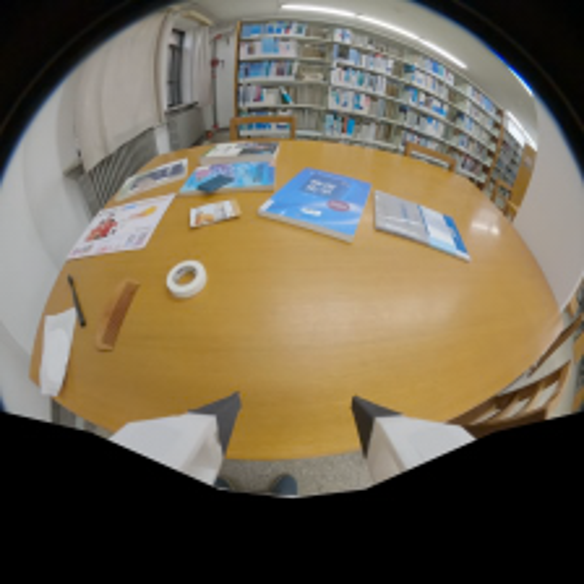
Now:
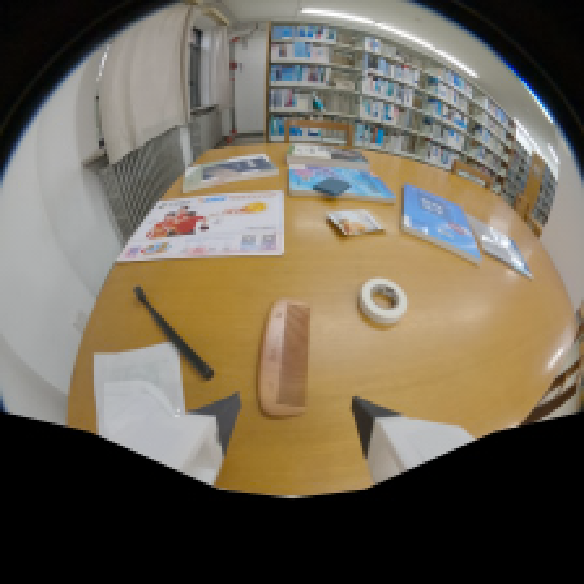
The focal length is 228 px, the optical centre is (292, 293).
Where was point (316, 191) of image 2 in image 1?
[199, 190]
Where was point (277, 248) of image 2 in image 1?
[142, 244]
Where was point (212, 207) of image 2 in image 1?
[125, 213]
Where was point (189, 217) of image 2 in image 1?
[109, 223]
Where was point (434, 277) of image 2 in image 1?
[261, 257]
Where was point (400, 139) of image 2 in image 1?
[372, 128]
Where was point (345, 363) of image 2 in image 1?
[141, 323]
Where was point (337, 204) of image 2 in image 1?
[212, 199]
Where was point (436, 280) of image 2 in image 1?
[262, 259]
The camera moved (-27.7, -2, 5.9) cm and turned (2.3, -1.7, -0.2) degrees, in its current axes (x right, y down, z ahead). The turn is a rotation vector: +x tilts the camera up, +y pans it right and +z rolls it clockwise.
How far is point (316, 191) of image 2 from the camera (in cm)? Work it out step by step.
Match in image 1: (199, 190)
Lens distortion: too large to triangulate
Depth by eye ~ 46.9 cm
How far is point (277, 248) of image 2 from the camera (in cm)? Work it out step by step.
Match in image 1: (142, 244)
Lens distortion: too large to triangulate
Depth by eye ~ 35.1 cm
